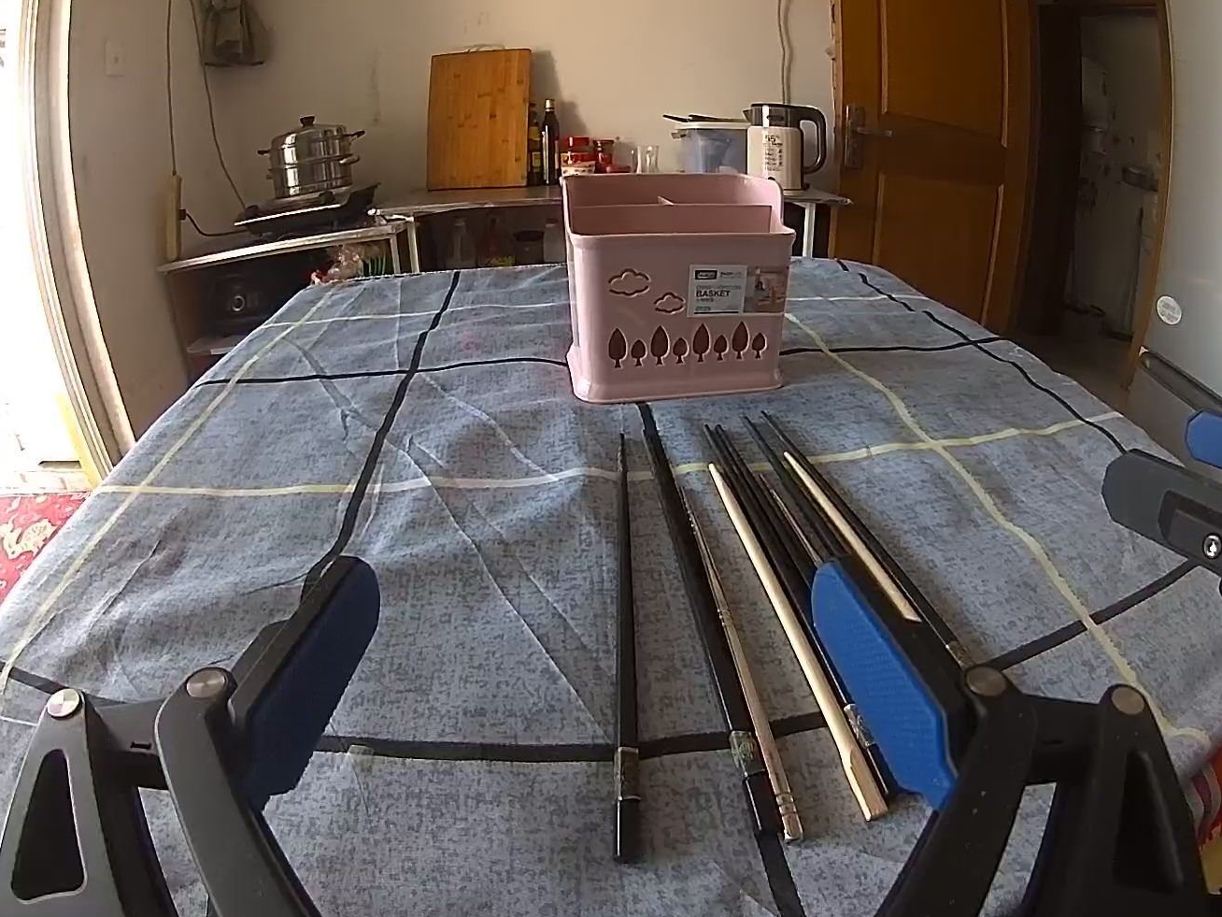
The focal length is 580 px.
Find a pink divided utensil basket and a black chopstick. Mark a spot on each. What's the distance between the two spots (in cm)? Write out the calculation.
Pink divided utensil basket: at (679, 263), depth ≈ 34.7 cm
Black chopstick: at (628, 736), depth ≈ 16.2 cm
Gap across the image ≈ 19.7 cm
Depth gap = 34.7 − 16.2 = 18.5 cm
Distance = √(gap across the image² + depth gap²) = √(19.7² + 18.5²) = 27.0 cm
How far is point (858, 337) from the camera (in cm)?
46.7
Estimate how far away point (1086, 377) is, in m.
2.069
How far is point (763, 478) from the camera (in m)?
0.292
